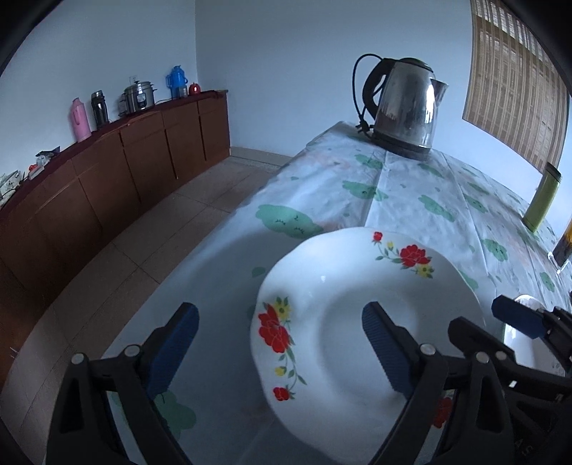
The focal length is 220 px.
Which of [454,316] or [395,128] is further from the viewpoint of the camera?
[395,128]

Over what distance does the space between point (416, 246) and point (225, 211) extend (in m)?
1.490

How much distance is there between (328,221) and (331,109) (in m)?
1.714

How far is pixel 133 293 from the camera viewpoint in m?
1.016

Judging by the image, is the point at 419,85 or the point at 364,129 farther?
the point at 364,129

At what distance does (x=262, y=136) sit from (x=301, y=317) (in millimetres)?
2161

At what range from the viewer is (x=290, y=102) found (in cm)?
162.4

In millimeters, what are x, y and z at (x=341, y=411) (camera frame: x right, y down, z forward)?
(35, 96, 95)

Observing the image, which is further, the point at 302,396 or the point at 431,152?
the point at 431,152

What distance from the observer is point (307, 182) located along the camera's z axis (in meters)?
0.285

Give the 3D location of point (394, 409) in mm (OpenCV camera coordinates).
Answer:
(73, 104, 94)

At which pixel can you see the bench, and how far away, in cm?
(411, 200), 27.0 cm

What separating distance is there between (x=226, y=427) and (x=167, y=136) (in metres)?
1.899

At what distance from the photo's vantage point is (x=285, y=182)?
0.924ft

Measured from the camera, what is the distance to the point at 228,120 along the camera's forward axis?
2.004 m

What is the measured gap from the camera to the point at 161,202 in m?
1.631

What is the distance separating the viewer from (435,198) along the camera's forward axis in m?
0.283

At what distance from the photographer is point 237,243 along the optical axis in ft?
0.656
